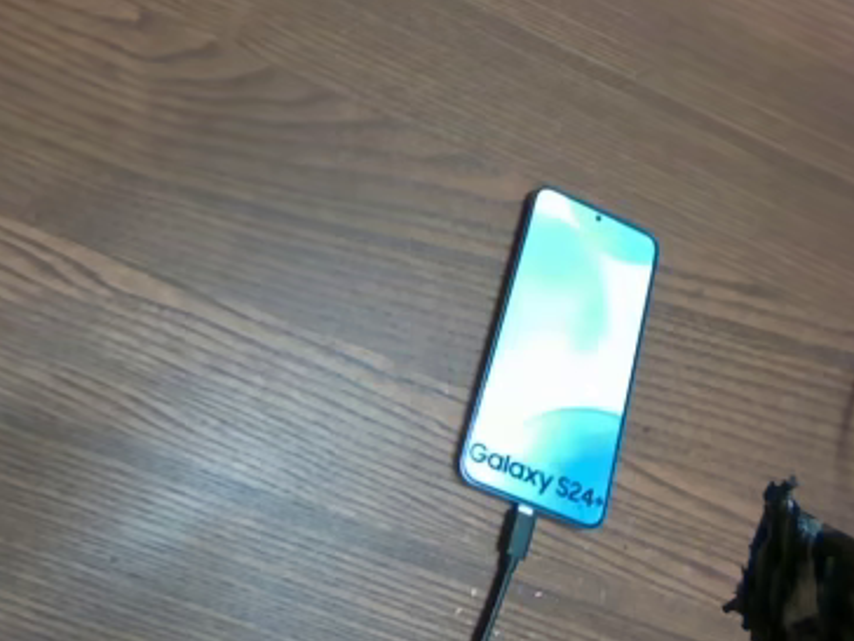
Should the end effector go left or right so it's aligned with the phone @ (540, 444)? right
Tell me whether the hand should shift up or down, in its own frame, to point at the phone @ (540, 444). down
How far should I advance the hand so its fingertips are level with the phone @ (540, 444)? 213 mm
